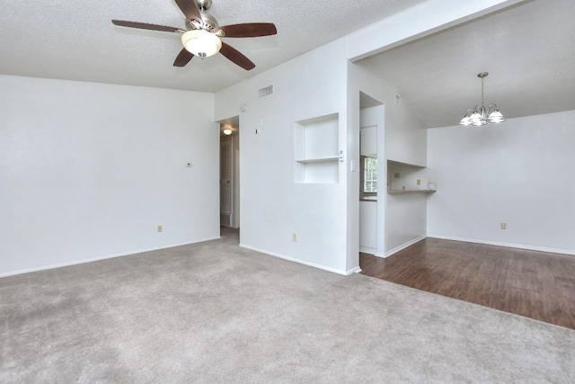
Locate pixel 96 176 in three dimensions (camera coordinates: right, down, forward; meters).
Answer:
(-2.86, -0.23, 3.98)

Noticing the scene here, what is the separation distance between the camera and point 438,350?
1.80 meters

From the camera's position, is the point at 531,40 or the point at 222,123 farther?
the point at 222,123

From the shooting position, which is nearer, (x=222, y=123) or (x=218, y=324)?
(x=218, y=324)

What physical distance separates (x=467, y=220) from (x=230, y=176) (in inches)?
212

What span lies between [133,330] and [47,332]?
2.11 ft

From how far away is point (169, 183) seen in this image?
4.67 m

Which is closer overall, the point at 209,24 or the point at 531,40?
the point at 209,24

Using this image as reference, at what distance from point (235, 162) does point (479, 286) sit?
5392mm

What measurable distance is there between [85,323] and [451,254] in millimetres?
4912

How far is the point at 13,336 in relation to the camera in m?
1.95

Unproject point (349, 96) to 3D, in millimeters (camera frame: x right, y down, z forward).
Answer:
(762, -1161, 3240)

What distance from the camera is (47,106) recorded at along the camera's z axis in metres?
3.63

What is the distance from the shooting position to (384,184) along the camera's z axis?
13.4ft

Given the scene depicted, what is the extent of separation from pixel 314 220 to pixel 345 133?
120cm

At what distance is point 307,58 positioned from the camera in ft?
11.7

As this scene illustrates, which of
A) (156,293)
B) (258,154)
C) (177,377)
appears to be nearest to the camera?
(177,377)

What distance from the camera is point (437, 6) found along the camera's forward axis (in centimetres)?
247

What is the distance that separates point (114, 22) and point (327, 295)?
9.70 ft

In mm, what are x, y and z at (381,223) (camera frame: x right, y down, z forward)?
(1454, 487, 4113)

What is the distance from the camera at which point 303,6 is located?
8.21 ft

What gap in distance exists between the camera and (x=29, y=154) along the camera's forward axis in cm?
352

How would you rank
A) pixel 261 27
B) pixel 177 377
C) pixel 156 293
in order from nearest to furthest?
pixel 177 377, pixel 261 27, pixel 156 293
